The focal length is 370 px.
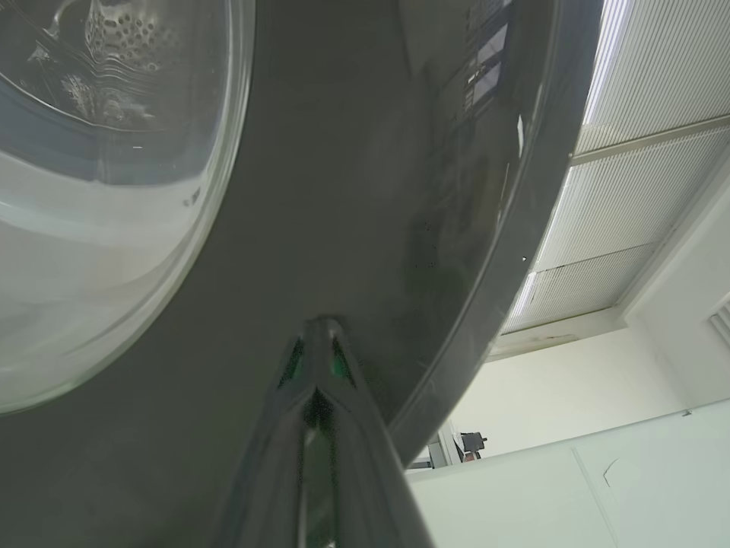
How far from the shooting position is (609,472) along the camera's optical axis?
1.091m

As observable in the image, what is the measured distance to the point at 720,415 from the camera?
116.4 centimetres

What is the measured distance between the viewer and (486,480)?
3.643ft

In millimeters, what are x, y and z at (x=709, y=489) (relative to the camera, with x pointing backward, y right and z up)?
(-1026, 956, -594)

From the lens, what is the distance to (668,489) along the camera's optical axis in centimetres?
104.1

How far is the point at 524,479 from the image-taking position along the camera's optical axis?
1.101m

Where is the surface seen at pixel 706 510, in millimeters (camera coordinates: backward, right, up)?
(-990, 921, -634)

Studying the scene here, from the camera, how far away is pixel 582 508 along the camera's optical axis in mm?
1030

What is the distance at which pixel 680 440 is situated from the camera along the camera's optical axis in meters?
1.130

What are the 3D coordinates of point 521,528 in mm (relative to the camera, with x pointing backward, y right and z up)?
(-1011, 433, -704)

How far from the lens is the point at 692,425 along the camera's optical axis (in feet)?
3.788

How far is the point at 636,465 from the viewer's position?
1.095 m
